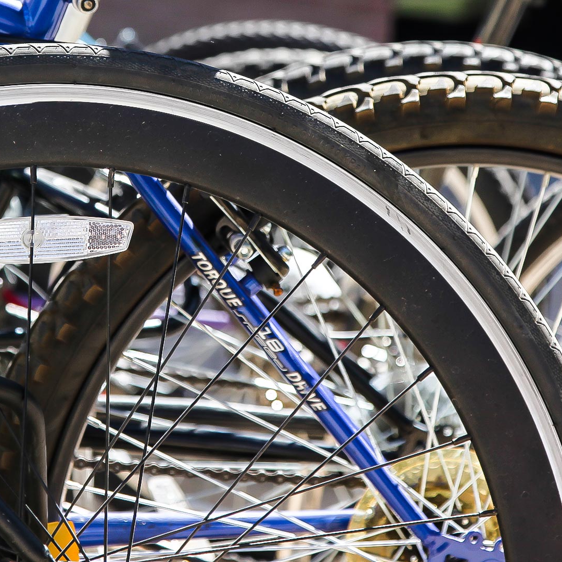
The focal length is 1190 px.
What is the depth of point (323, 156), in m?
0.68
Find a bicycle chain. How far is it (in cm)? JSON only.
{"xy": [215, 472], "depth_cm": 104.7}
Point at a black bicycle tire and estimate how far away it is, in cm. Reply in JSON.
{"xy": [423, 62], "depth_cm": 88.5}
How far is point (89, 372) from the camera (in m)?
0.79
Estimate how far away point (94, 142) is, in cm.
67.5
